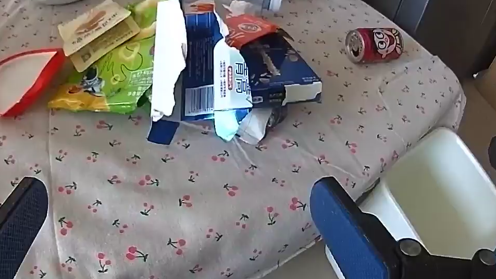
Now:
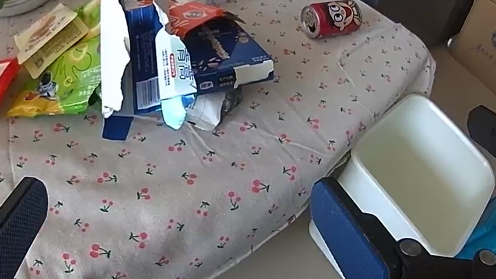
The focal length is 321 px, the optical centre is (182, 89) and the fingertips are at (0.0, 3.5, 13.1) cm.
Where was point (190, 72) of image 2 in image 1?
[247, 87]
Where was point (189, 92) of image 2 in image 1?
[244, 106]
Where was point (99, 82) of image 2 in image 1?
[150, 84]
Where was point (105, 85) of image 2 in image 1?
[156, 89]
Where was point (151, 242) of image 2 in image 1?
[188, 249]
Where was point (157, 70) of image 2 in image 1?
[213, 80]
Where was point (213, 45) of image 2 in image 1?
[264, 60]
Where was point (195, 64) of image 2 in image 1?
[250, 79]
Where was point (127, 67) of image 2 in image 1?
[182, 73]
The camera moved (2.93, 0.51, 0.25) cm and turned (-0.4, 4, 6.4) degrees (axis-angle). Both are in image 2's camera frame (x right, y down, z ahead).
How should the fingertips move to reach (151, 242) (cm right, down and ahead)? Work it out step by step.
Same point in image 1: (188, 249)
Lens distortion: too large to triangulate
Estimated depth: about 24.8 cm
Right of the camera: about -2.6 cm
Down from the camera: about 12.9 cm
Offset = (right, down, depth) - fingertips = (-2.6, 12.9, 24.8) - (0.0, 3.5, 13.1) = (-2.6, 9.4, 11.7) cm
Between the fingers? no
